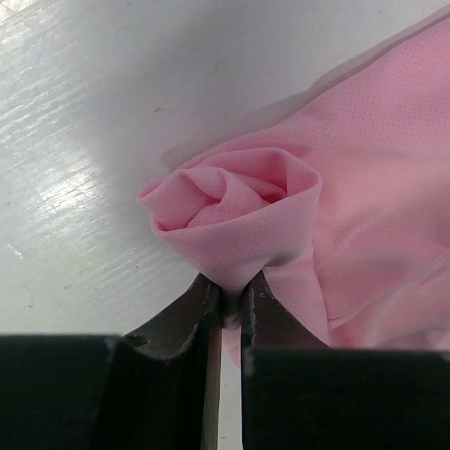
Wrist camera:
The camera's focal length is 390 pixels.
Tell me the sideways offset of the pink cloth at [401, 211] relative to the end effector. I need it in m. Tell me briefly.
Something like 0.067 meters right.
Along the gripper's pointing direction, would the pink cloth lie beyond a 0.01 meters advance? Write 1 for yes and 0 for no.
1
